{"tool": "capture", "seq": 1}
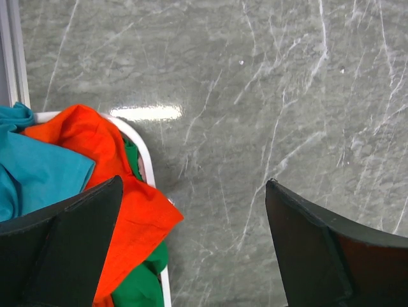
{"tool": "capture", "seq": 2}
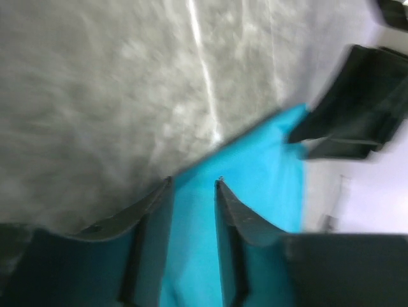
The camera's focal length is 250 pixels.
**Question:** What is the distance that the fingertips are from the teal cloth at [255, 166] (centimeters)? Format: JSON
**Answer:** {"result_cm": 10.8}

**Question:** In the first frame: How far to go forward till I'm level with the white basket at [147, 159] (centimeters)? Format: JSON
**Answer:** {"result_cm": 11.0}

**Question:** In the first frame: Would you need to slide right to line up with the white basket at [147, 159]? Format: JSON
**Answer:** {"result": false}

